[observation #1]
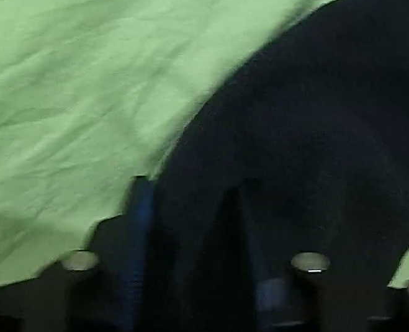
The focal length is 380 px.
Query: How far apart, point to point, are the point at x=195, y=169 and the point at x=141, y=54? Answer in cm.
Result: 4.7 centimeters
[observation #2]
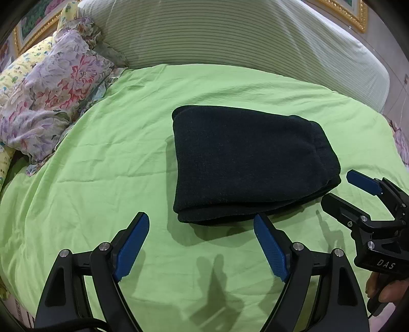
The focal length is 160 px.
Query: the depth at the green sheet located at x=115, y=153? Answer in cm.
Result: 26.4 centimeters
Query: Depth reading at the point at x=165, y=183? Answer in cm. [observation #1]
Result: 12.5 centimeters
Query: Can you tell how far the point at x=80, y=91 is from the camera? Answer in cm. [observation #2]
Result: 32.2 centimeters
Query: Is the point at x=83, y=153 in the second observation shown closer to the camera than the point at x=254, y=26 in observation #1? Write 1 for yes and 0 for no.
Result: 0
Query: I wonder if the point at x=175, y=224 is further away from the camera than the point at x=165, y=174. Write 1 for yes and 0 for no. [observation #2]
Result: 0
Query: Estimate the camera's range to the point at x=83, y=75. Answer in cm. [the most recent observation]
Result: 31.1 centimeters
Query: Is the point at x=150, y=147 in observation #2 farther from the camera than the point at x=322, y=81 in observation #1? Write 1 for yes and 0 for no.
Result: 1
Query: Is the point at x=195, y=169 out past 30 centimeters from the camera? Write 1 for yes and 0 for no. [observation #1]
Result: 0
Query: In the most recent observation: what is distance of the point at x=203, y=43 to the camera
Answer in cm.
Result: 37.2 centimeters
